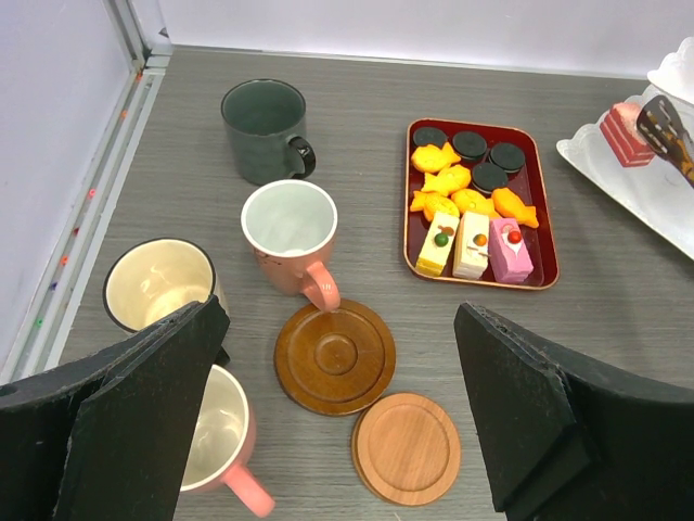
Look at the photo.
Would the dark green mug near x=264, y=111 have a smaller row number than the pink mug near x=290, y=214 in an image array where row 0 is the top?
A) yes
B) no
A
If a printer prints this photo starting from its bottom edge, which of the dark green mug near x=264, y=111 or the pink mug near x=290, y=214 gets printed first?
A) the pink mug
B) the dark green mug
A
